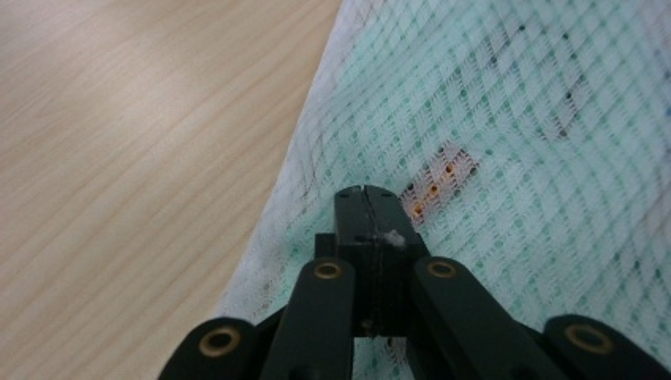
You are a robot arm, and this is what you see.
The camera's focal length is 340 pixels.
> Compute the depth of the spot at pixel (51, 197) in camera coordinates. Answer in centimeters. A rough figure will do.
approximately 15 centimeters
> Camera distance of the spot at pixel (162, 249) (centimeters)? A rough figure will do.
approximately 13 centimeters
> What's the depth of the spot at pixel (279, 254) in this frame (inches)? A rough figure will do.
approximately 5 inches
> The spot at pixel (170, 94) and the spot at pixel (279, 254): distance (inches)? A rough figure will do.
approximately 4 inches
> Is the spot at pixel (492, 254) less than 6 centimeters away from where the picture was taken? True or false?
false
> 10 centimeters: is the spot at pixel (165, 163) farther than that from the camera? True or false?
true
